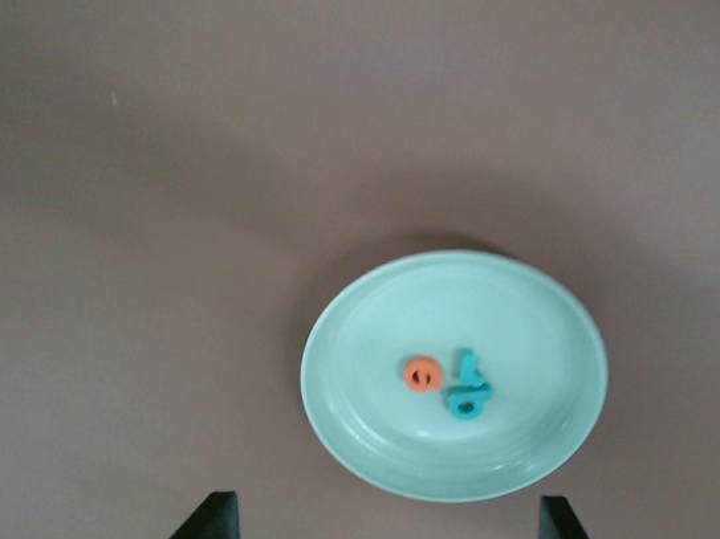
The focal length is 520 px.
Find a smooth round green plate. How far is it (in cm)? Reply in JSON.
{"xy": [434, 303], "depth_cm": 32.8}
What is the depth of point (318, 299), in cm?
33.8
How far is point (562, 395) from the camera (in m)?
0.35
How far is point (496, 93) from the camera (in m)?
0.28
